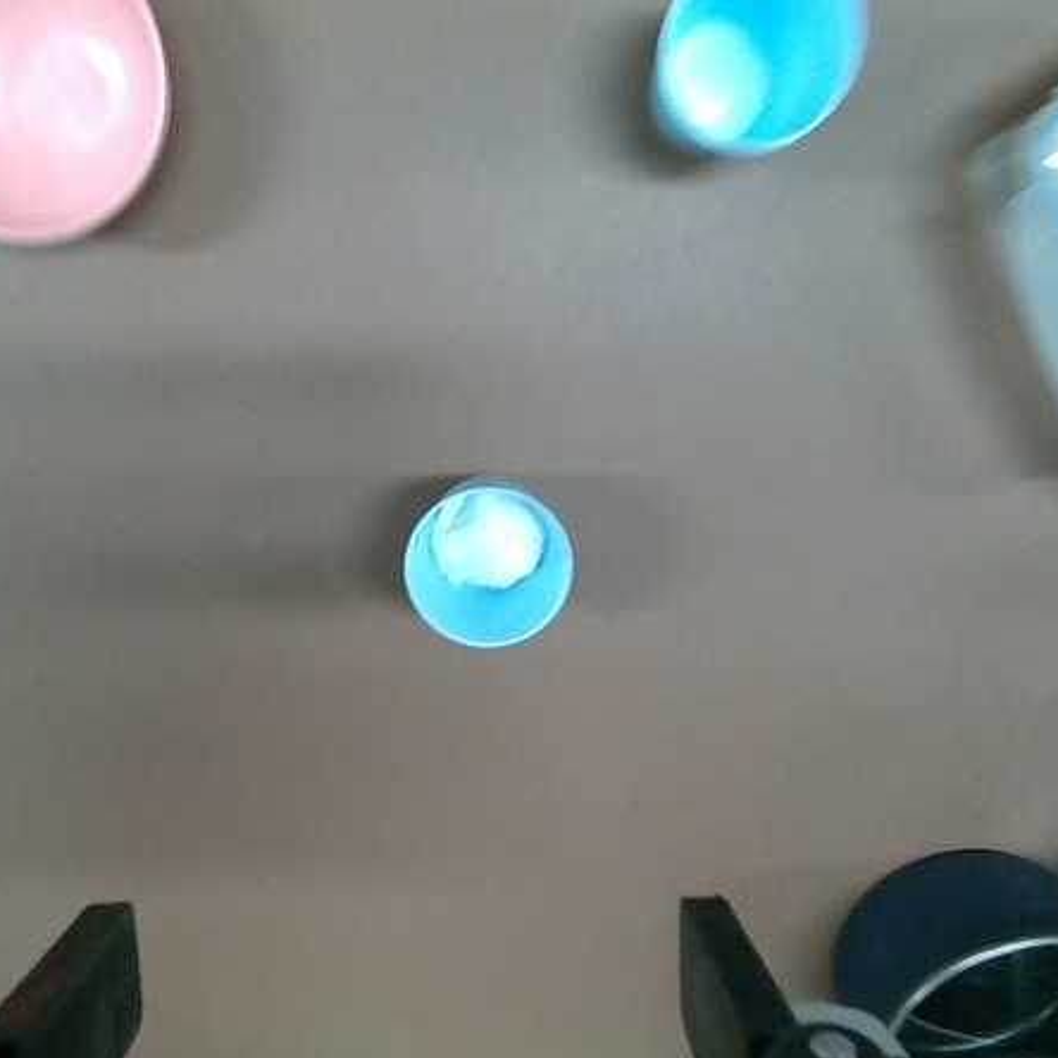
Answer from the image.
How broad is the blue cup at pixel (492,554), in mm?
82
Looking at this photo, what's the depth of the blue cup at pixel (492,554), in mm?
474
